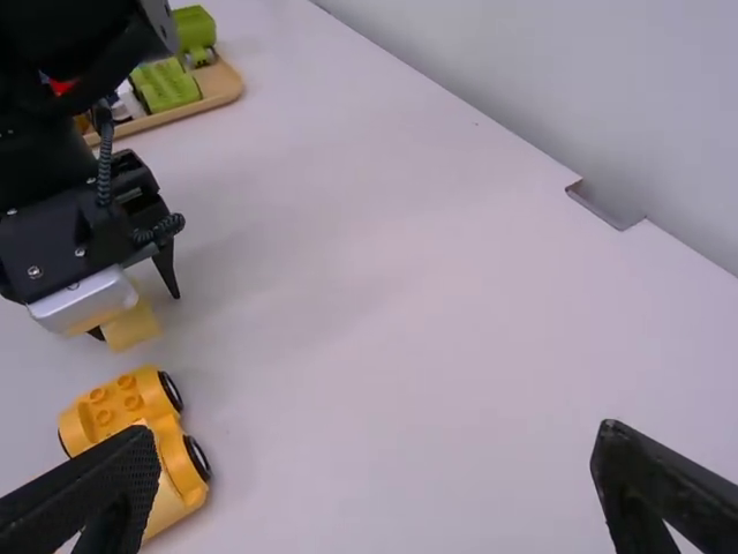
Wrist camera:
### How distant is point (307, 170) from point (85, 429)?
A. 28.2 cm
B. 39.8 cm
A.

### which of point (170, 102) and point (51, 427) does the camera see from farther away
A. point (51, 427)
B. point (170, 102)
B.

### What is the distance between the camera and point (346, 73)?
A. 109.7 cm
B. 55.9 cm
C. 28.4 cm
B.

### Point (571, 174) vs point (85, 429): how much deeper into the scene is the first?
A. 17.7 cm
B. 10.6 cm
A.

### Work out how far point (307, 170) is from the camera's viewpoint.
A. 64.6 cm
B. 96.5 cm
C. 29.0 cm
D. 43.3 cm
D.

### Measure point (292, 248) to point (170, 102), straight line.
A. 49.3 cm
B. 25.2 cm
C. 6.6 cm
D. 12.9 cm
B.

